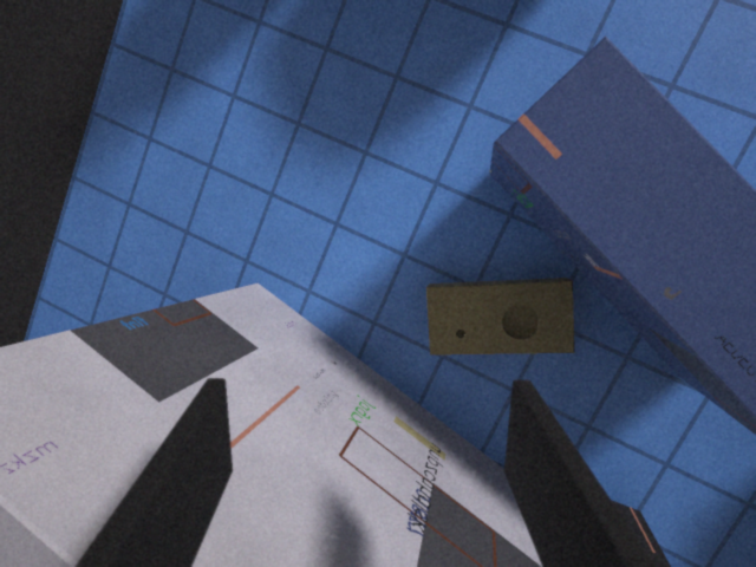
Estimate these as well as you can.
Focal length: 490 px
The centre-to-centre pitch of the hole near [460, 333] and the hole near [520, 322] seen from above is 28 mm.
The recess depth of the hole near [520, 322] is 5 mm.
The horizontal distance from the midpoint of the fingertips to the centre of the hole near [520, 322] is 40 mm.
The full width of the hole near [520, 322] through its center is 17 mm.
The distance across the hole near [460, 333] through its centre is 4 mm.
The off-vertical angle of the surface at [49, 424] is 0 degrees.
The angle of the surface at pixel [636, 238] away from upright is 90 degrees.
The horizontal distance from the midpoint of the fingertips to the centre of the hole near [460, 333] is 16 mm.
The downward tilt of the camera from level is 76 degrees.
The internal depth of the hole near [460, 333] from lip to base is 3 mm.
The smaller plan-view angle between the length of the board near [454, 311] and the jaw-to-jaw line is 5 degrees.
